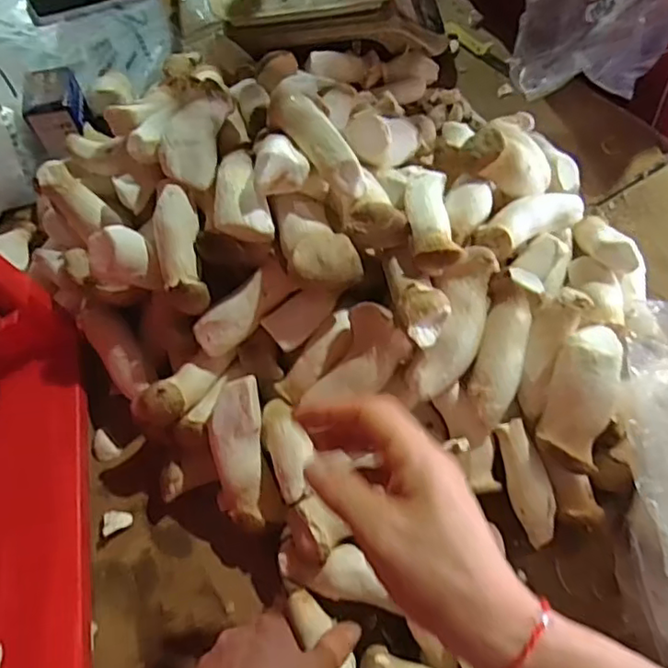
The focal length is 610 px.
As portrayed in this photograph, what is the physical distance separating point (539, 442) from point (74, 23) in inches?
30.16

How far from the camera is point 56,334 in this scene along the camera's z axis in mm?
530

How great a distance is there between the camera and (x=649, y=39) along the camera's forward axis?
59.3 centimetres

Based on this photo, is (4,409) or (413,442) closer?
(413,442)

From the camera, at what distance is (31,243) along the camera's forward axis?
2.026ft

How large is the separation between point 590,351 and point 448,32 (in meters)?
0.515

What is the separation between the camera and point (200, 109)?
483 mm

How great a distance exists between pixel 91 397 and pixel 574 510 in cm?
40.9

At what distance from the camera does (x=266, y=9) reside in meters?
0.682

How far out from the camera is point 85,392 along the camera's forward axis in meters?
0.531

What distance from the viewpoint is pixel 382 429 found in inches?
11.62

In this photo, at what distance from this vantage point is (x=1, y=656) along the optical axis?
1.408 feet

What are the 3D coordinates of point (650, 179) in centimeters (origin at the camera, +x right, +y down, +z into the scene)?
(32.2, -15.7, 62.3)

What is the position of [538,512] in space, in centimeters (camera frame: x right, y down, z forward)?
(14.9, 13.0, 44.5)

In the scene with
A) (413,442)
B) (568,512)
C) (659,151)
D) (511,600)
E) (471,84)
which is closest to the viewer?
(511,600)

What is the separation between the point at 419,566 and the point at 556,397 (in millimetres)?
227

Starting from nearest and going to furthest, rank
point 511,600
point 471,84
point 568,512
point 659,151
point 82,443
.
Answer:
point 511,600
point 568,512
point 82,443
point 659,151
point 471,84

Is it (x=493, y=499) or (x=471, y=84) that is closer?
(x=493, y=499)

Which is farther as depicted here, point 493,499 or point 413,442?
point 493,499

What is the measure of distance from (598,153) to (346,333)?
1.266ft

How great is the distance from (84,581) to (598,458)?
39.6 cm

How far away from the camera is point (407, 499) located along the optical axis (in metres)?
0.272

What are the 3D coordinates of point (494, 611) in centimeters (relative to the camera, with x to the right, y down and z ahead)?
(6.6, 11.3, 24.9)
